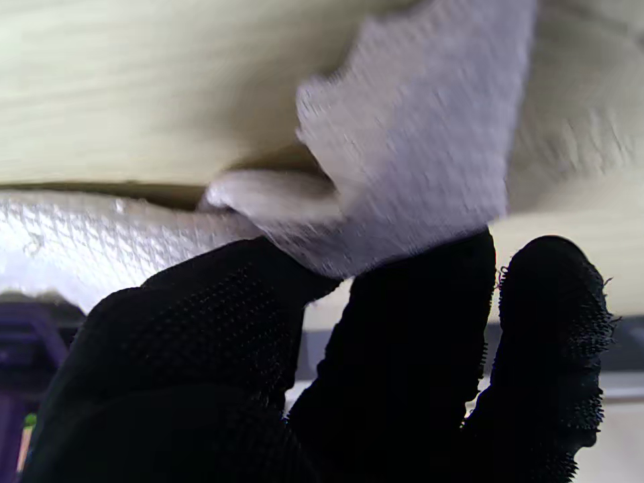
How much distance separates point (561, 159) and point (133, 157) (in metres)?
0.112

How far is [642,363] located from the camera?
63.5 cm

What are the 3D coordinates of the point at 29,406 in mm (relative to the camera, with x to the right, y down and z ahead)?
(-199, 112, 238)

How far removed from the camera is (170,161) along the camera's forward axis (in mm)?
93

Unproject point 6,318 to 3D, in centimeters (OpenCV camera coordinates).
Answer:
(-22.7, 5.5, 25.3)

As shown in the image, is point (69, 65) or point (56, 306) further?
point (56, 306)

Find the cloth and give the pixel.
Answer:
(408, 154)

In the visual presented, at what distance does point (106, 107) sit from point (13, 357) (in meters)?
0.283

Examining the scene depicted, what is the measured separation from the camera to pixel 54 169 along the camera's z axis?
0.094 metres

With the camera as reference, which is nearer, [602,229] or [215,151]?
[215,151]

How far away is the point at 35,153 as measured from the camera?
8.7cm

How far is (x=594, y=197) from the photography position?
0.409 ft

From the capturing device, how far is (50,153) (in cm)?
8.7

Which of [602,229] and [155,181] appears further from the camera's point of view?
[602,229]

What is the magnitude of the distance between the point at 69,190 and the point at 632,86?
140mm

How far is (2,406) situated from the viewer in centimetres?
22.1

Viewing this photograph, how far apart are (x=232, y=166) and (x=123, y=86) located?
0.109ft

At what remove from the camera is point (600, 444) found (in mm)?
559
